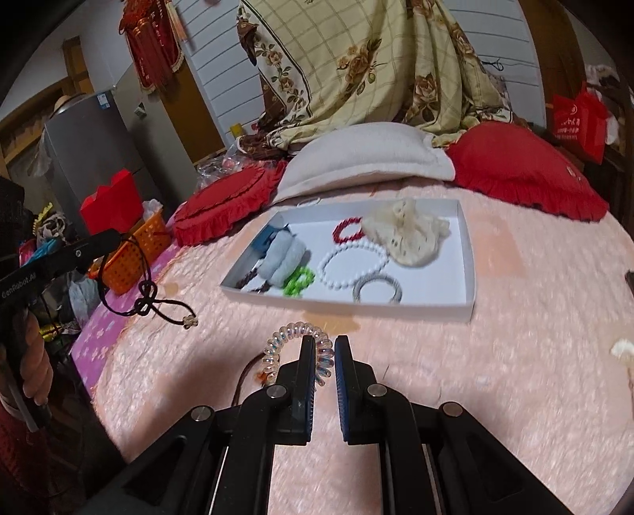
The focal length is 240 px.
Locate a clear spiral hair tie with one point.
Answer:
[281,343]

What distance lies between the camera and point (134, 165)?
111.6cm

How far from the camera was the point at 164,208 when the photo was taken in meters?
1.350

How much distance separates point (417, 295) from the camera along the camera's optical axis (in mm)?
266

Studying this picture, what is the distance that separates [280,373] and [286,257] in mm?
258

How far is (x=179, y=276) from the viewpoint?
497 millimetres

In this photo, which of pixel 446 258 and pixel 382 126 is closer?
pixel 446 258

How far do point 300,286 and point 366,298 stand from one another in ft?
0.305

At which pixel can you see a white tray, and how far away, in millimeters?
[468,254], 258 millimeters

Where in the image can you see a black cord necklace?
(151, 301)

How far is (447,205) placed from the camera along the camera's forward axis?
0.335 meters

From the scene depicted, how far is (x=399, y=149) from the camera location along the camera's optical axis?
0.412 m

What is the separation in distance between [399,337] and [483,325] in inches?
3.65

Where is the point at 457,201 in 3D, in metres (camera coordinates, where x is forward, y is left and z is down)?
(0.323, -0.215, -0.124)

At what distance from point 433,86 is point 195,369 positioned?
1.107 meters

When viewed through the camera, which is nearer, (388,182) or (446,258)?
(446,258)

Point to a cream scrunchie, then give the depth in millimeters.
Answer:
(404, 234), 303 millimeters

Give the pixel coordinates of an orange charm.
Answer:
(264,379)

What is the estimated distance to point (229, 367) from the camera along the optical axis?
10.82 inches

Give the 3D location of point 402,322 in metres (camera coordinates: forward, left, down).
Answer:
(0.248, -0.089, 0.044)

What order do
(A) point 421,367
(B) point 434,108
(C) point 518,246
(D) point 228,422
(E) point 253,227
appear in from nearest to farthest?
(D) point 228,422 → (A) point 421,367 → (C) point 518,246 → (E) point 253,227 → (B) point 434,108

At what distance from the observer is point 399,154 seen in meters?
0.411

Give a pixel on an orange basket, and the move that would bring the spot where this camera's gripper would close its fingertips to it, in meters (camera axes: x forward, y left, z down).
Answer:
[137, 254], offset (0.464, 0.556, -0.120)
